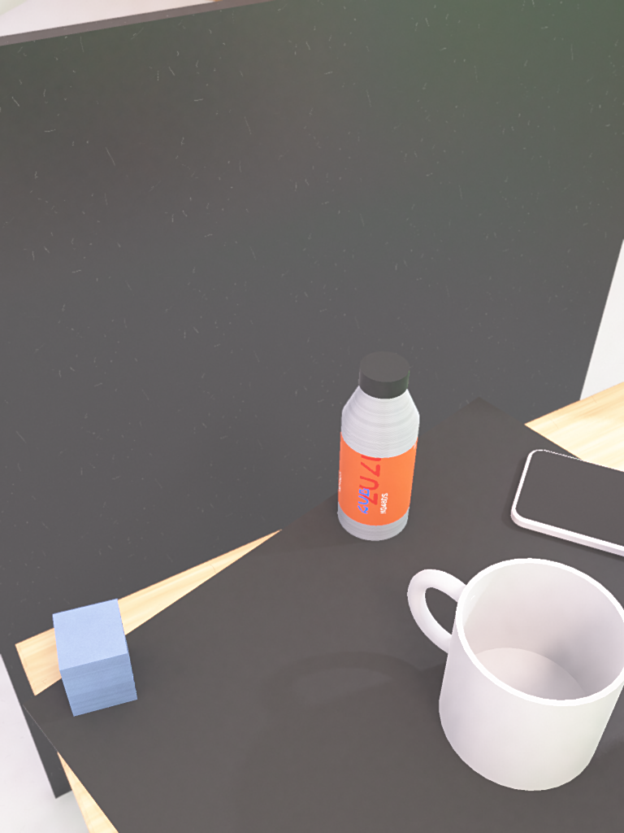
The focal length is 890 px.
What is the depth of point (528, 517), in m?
0.60
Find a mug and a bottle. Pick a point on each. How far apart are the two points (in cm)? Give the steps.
Mug: pixel (533, 653), depth: about 52.9 cm
Bottle: pixel (378, 449), depth: about 54.4 cm
Offset across the image: about 15.2 cm
Depth offset = 54.4 - 52.9 = 1.5 cm
Straight-line distance = sqrt(offset across the image^2 + depth offset^2) = sqrt(15.2^2 + 1.5^2) = 15.3 cm
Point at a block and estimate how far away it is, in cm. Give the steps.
Location: (93, 657)
Opposite edges: (82, 607), (104, 708)
Span in the image = sqrt((104 - 82)^2 + (708 - 607)^2) = 103 px
Physical span: about 5.9 cm
Distance = focal length * physical span / span in the image = 890 * 5.9 / 103 = 51.0 cm
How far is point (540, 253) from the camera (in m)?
1.07
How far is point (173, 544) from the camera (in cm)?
102.6
